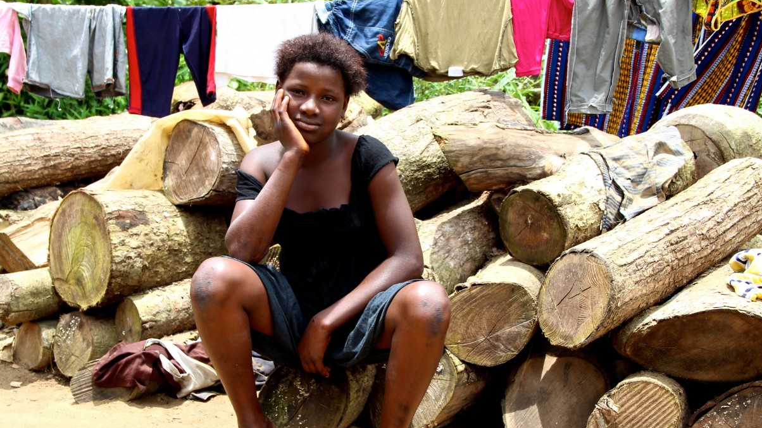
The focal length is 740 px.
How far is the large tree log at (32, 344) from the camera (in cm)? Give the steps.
Edges: (36, 321), (36, 370)
Actual size ~ 29.5 cm
Apparent size = 370 - 321 = 49 px
Distance = focal length * actual size / apparent size = 740 * 29.5 / 49 = 445.5 cm
